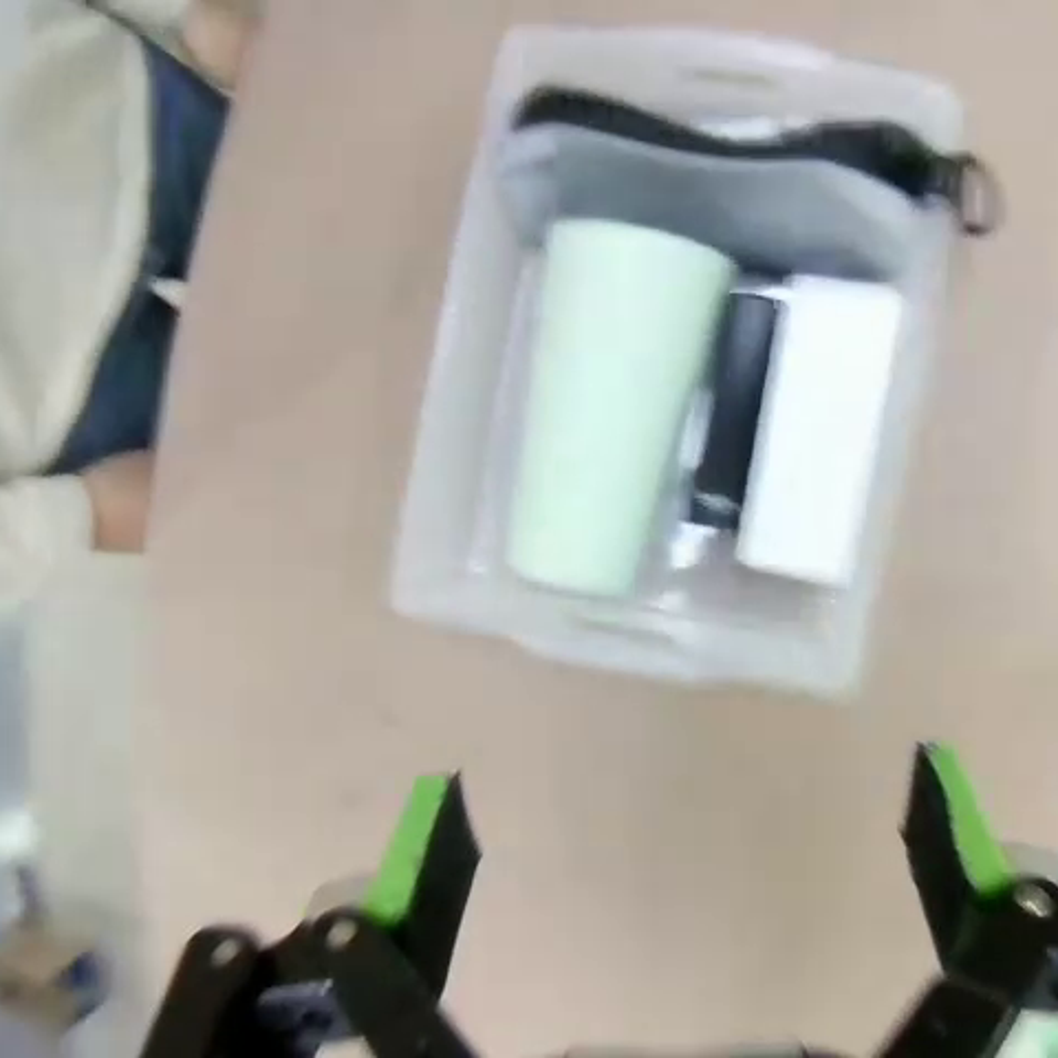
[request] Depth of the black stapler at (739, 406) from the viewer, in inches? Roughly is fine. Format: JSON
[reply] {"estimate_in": 14}
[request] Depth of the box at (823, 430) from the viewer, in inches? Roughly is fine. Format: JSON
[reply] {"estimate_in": 13}
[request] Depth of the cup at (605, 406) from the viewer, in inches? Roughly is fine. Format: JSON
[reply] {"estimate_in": 14}
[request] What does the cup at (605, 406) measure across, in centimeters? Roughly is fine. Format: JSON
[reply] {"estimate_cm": 7}
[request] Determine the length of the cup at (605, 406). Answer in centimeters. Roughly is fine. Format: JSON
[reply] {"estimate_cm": 17}
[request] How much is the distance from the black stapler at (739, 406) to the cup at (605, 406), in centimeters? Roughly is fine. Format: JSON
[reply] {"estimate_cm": 6}
